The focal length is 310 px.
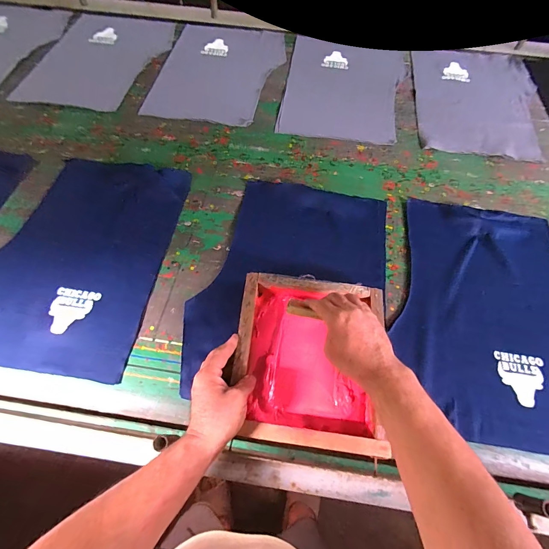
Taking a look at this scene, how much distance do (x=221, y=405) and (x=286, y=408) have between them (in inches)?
5.09

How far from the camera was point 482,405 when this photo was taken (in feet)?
1.674

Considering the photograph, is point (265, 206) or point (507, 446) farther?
point (265, 206)

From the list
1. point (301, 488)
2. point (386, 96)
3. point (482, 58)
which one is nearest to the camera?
point (301, 488)

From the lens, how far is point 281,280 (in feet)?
1.810

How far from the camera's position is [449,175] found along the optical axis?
74.0cm

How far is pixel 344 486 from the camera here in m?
0.456

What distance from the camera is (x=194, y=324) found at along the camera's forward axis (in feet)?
1.811

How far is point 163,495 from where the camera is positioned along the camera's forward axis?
34.8 centimetres

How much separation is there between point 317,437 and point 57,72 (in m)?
1.280

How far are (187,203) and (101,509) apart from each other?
1.780ft

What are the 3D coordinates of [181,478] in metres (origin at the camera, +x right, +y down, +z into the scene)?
(-0.109, 0.240, 0.362)

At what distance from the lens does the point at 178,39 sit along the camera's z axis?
38.44 inches

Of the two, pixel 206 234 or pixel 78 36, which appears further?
pixel 78 36

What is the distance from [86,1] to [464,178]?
1.286 metres

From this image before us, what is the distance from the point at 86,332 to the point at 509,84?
127.4 centimetres

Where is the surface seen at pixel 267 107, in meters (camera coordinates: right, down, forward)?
(-0.019, -0.457, 0.843)

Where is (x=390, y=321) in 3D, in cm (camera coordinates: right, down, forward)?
(21.6, 8.8, 57.2)

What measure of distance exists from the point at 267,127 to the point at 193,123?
0.194 meters

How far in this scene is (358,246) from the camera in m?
0.643

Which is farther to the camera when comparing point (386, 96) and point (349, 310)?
point (386, 96)

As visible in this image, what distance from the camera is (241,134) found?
0.791 meters

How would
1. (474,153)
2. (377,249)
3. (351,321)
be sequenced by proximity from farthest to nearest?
(474,153) → (377,249) → (351,321)
